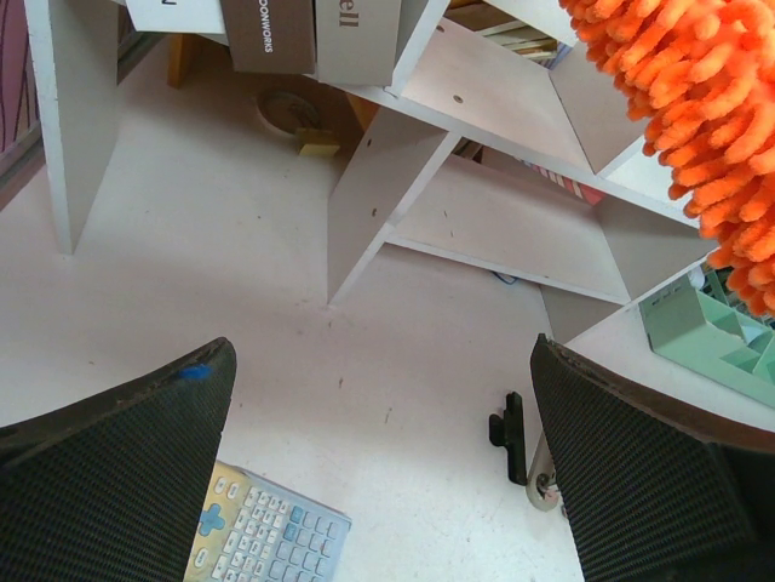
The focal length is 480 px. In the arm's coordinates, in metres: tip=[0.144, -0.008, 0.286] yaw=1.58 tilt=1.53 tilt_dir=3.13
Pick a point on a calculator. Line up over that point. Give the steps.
Calculator: pixel (262, 532)
Where the gripper would land: (224, 517)
Gap right in the picture ~ 0.029 m
Gap up in the picture ~ -0.007 m
Picture right, in the arm's axes = (cos(yaw), sin(yaw)) = (cos(1.58), sin(1.58)) = (-0.009, 1.000)
Picture up, in the arm's axes = (-sin(yaw), cos(yaw)) = (-1.000, -0.009)
Move = gap right * picture right + gap up * picture up = 0.029 * (-0.009, 1.000) + (-0.007) * (-1.000, -0.009) = (0.007, 0.029) m
Goal = tip + move = (0.144, -0.008) + (0.007, 0.029) = (0.151, 0.021) m
Length of the move = sqrt(0.007**2 + 0.029**2) = 0.030 m
Lined up to begin with (within 0.02 m)? 0.030 >= 0.02, so no
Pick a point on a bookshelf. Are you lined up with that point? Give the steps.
Bookshelf: pixel (493, 215)
Where the gripper would land: (224, 517)
Gap right in the picture ~ 0.202 m
Gap up in the picture ~ 0.292 m
Picture right, in the arm's axes = (cos(yaw), sin(yaw)) = (cos(1.58), sin(1.58)) = (-0.009, 1.000)
Picture up, in the arm's axes = (-sin(yaw), cos(yaw)) = (-1.000, -0.009)
Move = gap right * picture right + gap up * picture up = 0.202 * (-0.009, 1.000) + 0.292 * (-1.000, -0.009) = (-0.294, 0.199) m
Goal = tip + move = (0.144, -0.008) + (-0.294, 0.199) = (-0.150, 0.191) m
Length of the move = sqrt((-0.294)**2 + 0.199**2) = 0.355 m
Lined up (within 0.02 m)? 0.355 >= 0.02, so no
